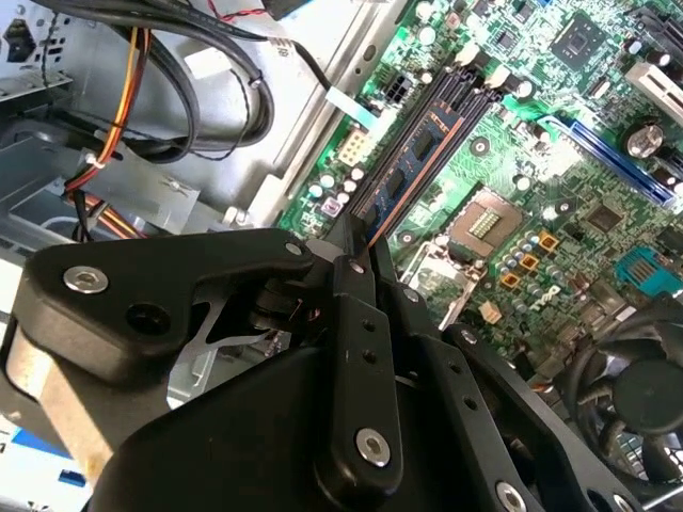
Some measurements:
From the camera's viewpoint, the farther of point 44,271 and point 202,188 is point 202,188.
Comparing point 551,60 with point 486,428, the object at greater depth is point 551,60.
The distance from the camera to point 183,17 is 20 centimeters.
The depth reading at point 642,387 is 24 centimeters.
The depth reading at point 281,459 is 6 centimeters.
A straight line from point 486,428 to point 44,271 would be 8 centimeters long.
